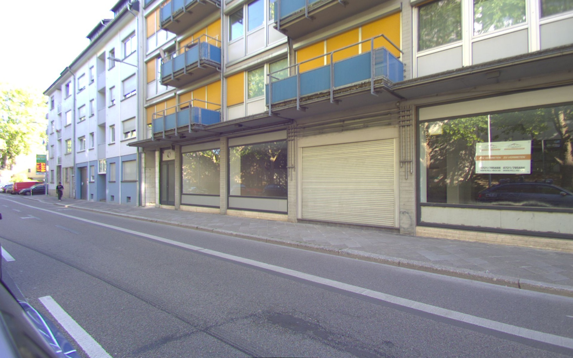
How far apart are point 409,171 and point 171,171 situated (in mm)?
12784

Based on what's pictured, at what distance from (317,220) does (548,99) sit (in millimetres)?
6396

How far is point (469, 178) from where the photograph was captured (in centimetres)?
1358

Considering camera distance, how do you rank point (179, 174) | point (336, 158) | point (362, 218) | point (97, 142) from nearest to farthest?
point (362, 218), point (336, 158), point (179, 174), point (97, 142)

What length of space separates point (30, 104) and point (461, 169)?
9712 centimetres

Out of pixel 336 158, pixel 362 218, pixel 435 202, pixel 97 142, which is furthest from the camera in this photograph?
pixel 97 142

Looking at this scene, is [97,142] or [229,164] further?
[97,142]

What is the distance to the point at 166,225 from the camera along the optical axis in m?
11.8

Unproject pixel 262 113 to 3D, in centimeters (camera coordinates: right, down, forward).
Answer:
(-69, -217, 1031)

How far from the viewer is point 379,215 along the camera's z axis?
27.9ft

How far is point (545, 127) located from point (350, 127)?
5582 mm

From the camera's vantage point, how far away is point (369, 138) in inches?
344

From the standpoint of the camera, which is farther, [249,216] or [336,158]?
[249,216]

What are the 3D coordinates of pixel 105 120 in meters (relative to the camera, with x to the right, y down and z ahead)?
(-13.70, -4.34, 23.15)

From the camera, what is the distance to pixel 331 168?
31.6 feet

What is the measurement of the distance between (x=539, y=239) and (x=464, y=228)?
1360mm

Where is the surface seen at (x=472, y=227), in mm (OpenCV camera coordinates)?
(4476, 1129, 6996)

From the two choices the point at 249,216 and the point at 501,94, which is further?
the point at 249,216

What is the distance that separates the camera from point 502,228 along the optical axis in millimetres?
6603

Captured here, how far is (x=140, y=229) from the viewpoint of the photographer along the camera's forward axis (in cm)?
1058

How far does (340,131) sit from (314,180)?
181 centimetres

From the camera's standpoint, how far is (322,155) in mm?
9811

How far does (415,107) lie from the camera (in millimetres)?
7845
